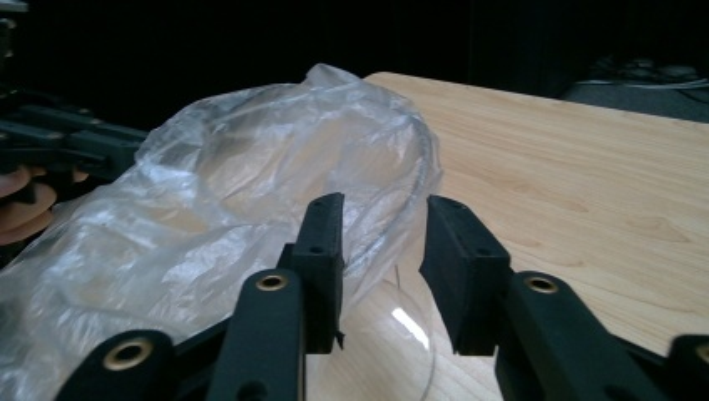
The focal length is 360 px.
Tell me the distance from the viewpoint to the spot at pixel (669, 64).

170 cm

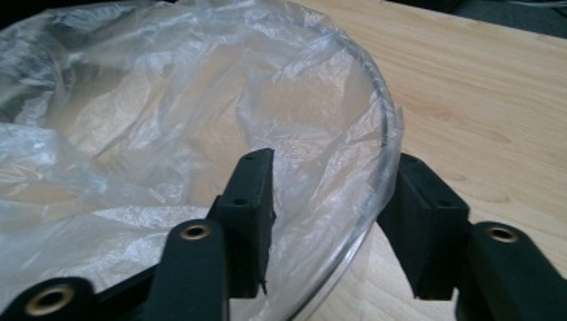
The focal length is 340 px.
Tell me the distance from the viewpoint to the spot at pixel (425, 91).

34 cm

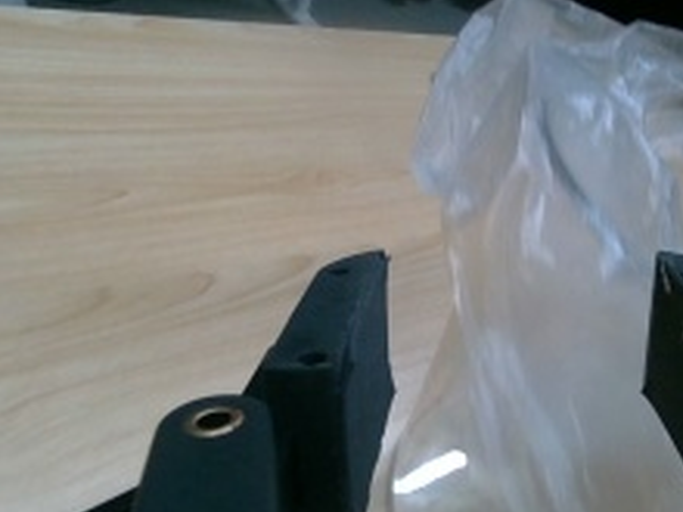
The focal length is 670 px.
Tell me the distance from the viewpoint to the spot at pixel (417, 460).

27 cm

